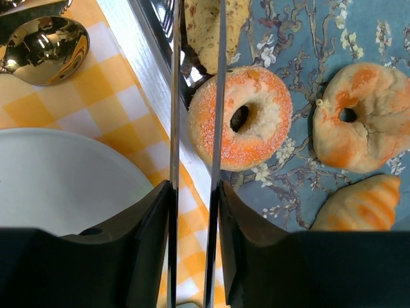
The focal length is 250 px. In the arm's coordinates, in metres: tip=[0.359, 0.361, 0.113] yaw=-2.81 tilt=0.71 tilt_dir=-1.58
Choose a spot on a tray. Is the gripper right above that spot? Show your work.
Tray: pixel (300, 38)
Going straight down, the gripper lands at: (173, 156)
Offset right in the image ≈ 0.122 m
Offset up in the image ≈ 0.106 m
Image right, in the arm's axes = (cos(yaw), sin(yaw)) = (cos(-2.81), sin(-2.81)) = (-0.946, -0.326)
Image up, in the arm's axes = (-sin(yaw), cos(yaw)) = (0.326, -0.946)
Move = offset right × image right + offset up × image up = 0.122 × (-0.946, -0.326) + 0.106 × (0.326, -0.946) = (-0.081, -0.140) m
New position = tip + move = (0.359, 0.361) + (-0.081, -0.140) = (0.278, 0.221) m
Length of the move = √((-0.081)² + (-0.140)²) = 0.162 m
Lined up (within 0.02 m)? 0.162 ≥ 0.02, so no
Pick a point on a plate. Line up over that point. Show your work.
Plate: pixel (64, 186)
Going straight down, the gripper lands at: (173, 156)
Offset right in the image ≈ -0.092 m
Offset up in the image ≈ -0.021 m
Image right, in the arm's axes = (cos(yaw), sin(yaw)) = (cos(-2.81), sin(-2.81)) = (-0.946, -0.326)
Image up, in the arm's axes = (-sin(yaw), cos(yaw)) = (0.326, -0.946)
Move = offset right × image right + offset up × image up = -0.092 × (-0.946, -0.326) + (-0.021) × (0.326, -0.946) = (0.080, 0.050) m
New position = tip + move = (0.359, 0.361) + (0.080, 0.050) = (0.439, 0.411) m
Length of the move = √(0.080² + 0.050²) = 0.094 m
Already lined up (within 0.02 m)? 0.094 ≥ 0.02, so no
